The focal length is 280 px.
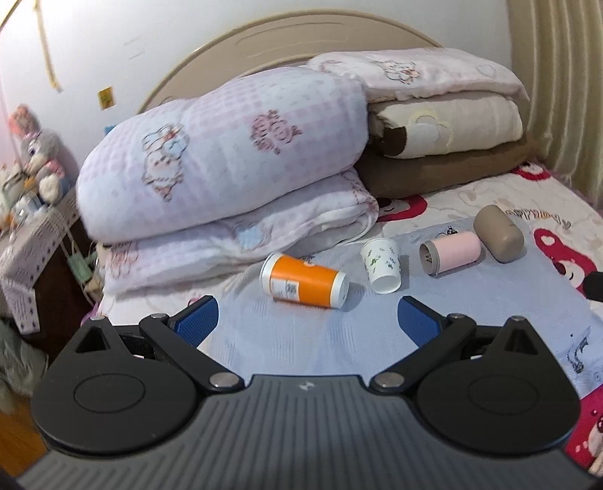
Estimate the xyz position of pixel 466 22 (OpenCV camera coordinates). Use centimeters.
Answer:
(71.0, -92.4, 81.3)

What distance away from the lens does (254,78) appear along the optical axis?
53.5 cm

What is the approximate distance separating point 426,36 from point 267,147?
887 mm

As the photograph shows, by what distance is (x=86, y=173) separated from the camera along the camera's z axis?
1.417ft

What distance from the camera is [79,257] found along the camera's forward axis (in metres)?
0.909

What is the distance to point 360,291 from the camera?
480mm

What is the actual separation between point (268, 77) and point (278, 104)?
124 millimetres

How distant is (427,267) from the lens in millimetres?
473

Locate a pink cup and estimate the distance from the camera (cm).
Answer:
(450, 253), 44.3 cm

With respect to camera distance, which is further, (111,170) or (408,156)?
(408,156)

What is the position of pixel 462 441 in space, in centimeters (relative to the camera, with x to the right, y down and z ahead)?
(3.0, 4.0, 3.6)

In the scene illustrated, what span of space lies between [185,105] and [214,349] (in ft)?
1.677

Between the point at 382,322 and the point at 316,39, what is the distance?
2.939ft

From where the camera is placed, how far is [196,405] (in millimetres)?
51

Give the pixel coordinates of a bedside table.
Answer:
(26, 234)

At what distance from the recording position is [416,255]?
51.8 cm

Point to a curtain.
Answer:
(565, 94)

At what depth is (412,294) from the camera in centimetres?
44.9

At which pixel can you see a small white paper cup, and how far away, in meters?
(381, 265), 0.446 meters

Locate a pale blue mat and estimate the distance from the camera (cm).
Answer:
(302, 339), 42.0 cm

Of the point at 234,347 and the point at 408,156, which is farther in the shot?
the point at 408,156

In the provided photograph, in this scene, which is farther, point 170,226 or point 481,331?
point 170,226

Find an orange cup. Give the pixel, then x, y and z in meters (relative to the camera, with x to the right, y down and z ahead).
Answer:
(304,282), at (0.000, 0.077, 0.440)
